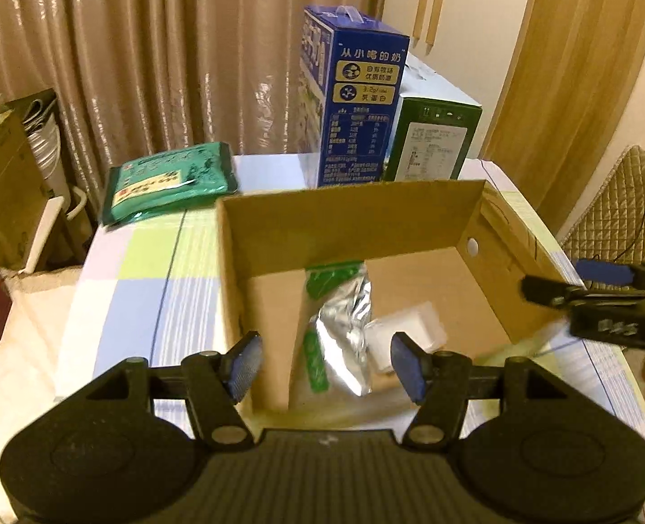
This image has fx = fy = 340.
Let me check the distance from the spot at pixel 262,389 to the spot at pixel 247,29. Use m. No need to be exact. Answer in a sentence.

The vector from the spot at pixel 262,389 to the spot at pixel 247,29 has a length of 1.25 m.

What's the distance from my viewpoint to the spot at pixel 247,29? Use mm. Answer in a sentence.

The camera is separated from the spot at pixel 247,29 by 1024 mm.

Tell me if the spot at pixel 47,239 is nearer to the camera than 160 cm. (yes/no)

Yes

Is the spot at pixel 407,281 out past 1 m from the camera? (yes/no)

No

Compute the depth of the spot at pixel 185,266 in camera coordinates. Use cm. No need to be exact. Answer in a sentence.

The range from the camera to the spot at pixel 185,266 is 42 cm.

